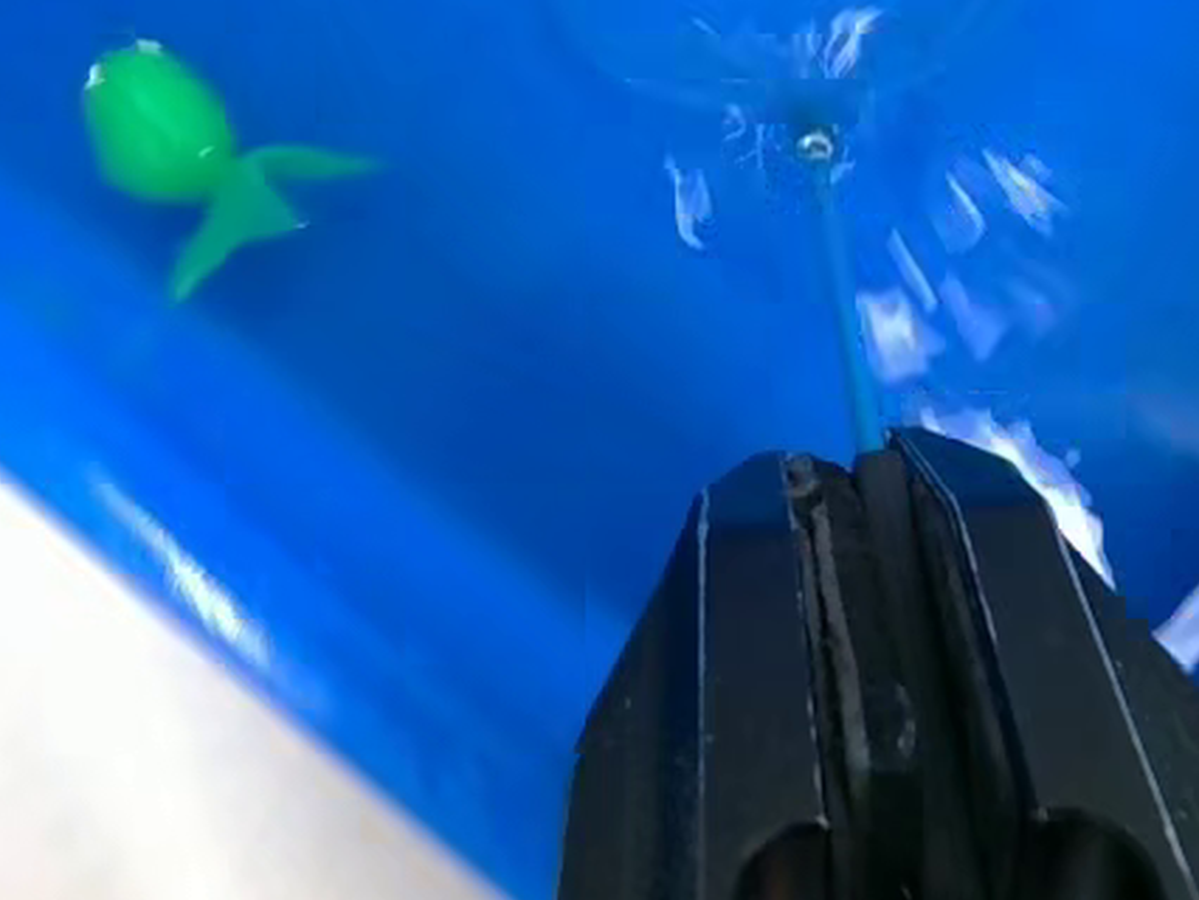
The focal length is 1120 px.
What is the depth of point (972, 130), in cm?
16.4
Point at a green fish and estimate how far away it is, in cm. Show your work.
Location: (161, 136)
Edge pixels: (160, 47), (277, 236)
Size in the image = sqrt((277 - 160)**2 + (236 - 47)**2) = 222 px
True size ~ 3.1 cm
Distance from the camera = focal length * true size / size in the image = 1120 * 3.1 / 222 = 15.6 cm
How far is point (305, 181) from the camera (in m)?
0.163
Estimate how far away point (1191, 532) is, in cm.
15.5
